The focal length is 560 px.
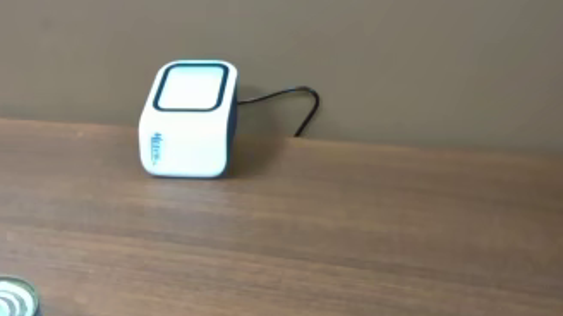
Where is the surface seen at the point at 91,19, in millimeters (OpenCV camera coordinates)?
(-228, -166, 654)

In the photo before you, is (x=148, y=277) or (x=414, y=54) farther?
(x=414, y=54)

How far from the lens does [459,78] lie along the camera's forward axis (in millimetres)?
603

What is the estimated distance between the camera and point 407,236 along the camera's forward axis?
46.2 cm

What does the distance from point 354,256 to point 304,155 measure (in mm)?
188

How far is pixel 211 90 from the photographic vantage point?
0.572m

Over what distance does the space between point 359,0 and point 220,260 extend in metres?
0.317

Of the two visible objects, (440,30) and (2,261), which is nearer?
(2,261)

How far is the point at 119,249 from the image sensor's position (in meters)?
0.446

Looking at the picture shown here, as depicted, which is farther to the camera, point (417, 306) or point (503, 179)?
point (503, 179)

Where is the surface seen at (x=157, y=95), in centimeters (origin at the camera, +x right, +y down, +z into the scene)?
(-12.9, -6.5, 57.1)

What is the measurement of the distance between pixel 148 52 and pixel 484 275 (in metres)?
0.446

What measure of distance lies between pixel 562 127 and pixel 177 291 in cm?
44.3

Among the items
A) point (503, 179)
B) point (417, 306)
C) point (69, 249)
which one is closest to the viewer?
point (417, 306)

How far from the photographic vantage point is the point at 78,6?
2.132 ft

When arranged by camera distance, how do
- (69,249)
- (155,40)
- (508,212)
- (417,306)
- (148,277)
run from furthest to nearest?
(155,40), (508,212), (69,249), (148,277), (417,306)

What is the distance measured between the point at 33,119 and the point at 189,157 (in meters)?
0.310

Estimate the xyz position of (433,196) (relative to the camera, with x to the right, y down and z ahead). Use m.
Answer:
(0.138, 0.035, 0.518)

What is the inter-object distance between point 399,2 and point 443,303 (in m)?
0.324

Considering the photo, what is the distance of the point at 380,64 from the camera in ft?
2.010

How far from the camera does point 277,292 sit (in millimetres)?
396

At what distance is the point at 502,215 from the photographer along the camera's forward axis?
0.490 meters

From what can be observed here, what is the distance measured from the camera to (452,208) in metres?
0.499
